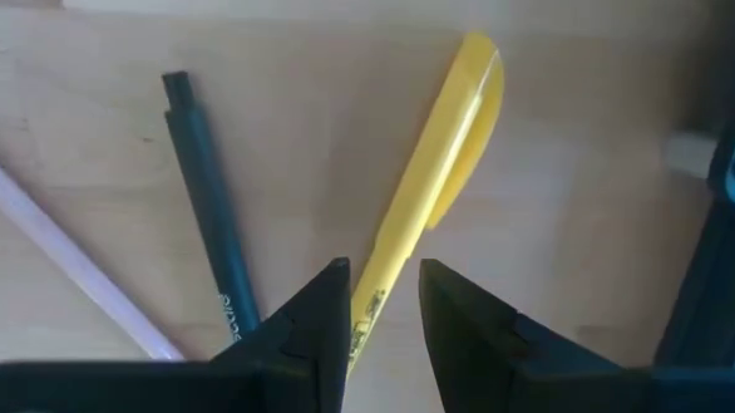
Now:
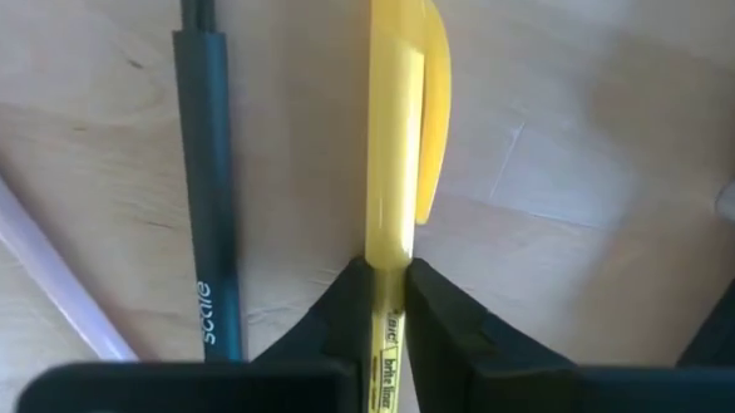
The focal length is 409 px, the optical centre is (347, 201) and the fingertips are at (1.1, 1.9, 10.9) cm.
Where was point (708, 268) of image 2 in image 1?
[674, 216]
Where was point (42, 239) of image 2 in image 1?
[89, 263]
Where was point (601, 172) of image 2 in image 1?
[544, 149]
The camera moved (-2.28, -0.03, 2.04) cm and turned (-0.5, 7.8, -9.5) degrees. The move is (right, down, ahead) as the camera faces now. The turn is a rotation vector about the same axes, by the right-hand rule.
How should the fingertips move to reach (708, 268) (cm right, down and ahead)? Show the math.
In image 1: (674, 216)
Lens distortion: small
Without the rotation = (674, 216) rotated by (0.5, -7.8, 9.5) degrees = (585, 256)
Shift in x = 585 - 708 = -123 px
Pixels from centre = 585 - 347 = 238 px
Depth = (focal length * move right - pixels from centre * move ahead) / shift = (409 * (-2.28) - 238 * 2.04) / (-123) = (-932.52 - 485.52) / (-123) = -1418.04 / (-123) = 11.5 cm
Right of the camera ~ 10.3 cm
Down from the camera ~ 1.9 cm
Offset = (right, down, depth) - fingertips = (10.3, 1.9, 11.5) - (1.1, 1.9, 10.9) = (9.2, 0.0, 0.6) cm
Between the fingers? no
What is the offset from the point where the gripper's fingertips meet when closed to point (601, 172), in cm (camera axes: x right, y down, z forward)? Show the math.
In image 1: (544, 149)
Lens distortion: small
Without the rotation = (544, 149) rotated by (0.5, -7.8, 9.5) degrees = (485, 175)
Shift in x = 485 - 601 = -116 px
Pixels from centre = 485 - 347 = 138 px
Depth = (focal length * move right - pixels from centre * move ahead) / shift = (409 * (-2.28) - 138 * 2.04) / (-116) = (-932.52 - 281.52) / (-116) = -1214.04 / (-116) = 10.5 cm
Right of the camera = (x - centre x) * depth / focal length = (601 - 347) * 10.5 / 409 = 6.5 cm
Down from the camera = (y - centre y) * depth / focal length = (172 - 201) * 10.5 / 409 = -0.7 cm
Offset = (right, down, depth) - fingertips = (6.5, -0.7, 10.5) - (1.1, 1.9, 10.9) = (5.4, -2.6, -0.4) cm
Between the fingers? no
